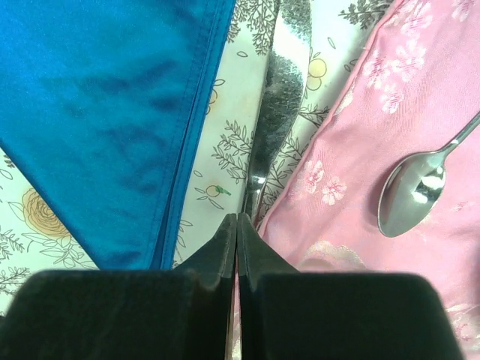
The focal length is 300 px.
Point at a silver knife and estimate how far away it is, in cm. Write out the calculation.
Location: (287, 70)
Edge pixels: (260, 109), (296, 116)
Size in pixels = sqrt((296 - 260)^2 + (116 - 109)^2) = 37 px
Physical size: about 2.1 cm
Distance from the camera = focal length * physical size / size in pixels = 300 * 2.1 / 37 = 17.0 cm
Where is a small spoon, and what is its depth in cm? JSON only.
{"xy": [414, 187], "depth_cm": 16.6}
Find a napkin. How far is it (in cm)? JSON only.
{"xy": [107, 80], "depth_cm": 16.4}
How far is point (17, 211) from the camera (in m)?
0.199
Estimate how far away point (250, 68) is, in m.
0.160
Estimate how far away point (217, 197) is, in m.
0.189
